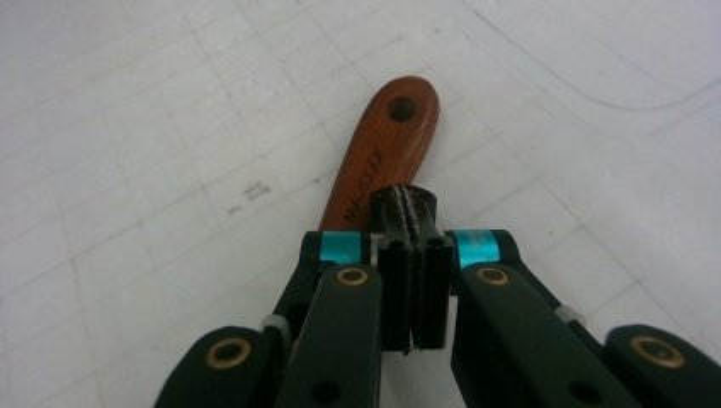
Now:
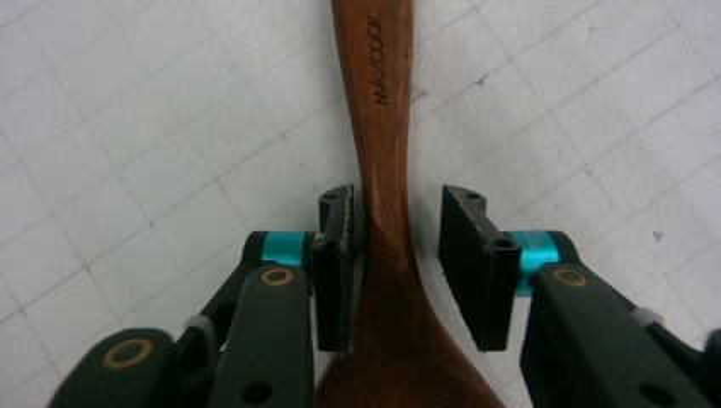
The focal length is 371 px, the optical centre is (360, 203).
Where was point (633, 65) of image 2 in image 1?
[458, 167]
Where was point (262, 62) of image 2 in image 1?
[141, 164]
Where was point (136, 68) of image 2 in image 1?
[44, 168]
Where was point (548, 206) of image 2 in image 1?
hidden
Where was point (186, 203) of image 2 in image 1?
[35, 280]
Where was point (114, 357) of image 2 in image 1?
on the gripper
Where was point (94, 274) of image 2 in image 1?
out of view
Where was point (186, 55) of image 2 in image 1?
[85, 159]
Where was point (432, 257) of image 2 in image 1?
hidden
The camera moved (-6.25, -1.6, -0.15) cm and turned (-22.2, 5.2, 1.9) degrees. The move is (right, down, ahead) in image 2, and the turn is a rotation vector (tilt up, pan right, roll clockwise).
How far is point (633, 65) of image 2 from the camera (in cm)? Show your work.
In image 1: (458, 167)
Lens distortion: small
Without the rotation = (458, 167) rotated by (22.2, -5.2, -1.9) degrees = (428, 7)
Parallax in x = 428 - 633 = -205 px
Pixels from centre = 428 - 360 = 68 px
Depth = (focal length × move right - pixels from centre × move ahead) / parallax = (371 × (-6.25) - 68 × (-0.15)) / (-205) = (-2318.75 - (-10.2)) / (-205) = -2308.55 / (-205) = 11.3 cm
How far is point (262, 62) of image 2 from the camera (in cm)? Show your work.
In image 1: (141, 164)
Lens distortion: small
Without the rotation = (141, 164) rotated by (22.2, -5.2, -1.9) degrees = (56, 6)
Parallax in x = 56 - 262 = -206 px
Pixels from centre = 56 - 360 = -304 px
Depth = (focal length × move right - pixels from centre × move ahead) / parallax = (371 × (-6.25) - (-304) × (-0.15)) / (-206) = (-2318.75 - 45.6) / (-206) = -2364.35 / (-206) = 11.5 cm
